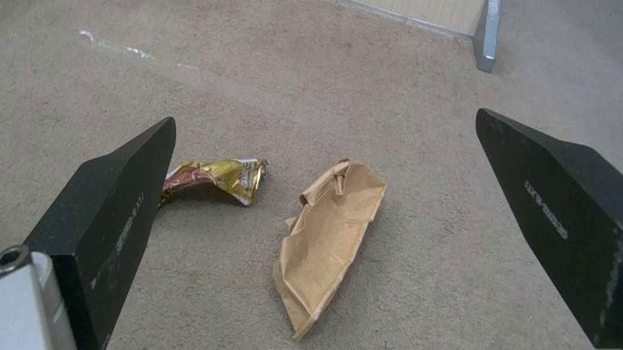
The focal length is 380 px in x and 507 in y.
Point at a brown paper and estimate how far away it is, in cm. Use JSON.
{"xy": [340, 203], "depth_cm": 50.3}
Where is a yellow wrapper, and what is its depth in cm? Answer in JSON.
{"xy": [238, 178], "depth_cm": 49.5}
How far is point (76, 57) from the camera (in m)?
0.68
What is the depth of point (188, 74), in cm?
69.7
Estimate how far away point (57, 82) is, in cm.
62.2
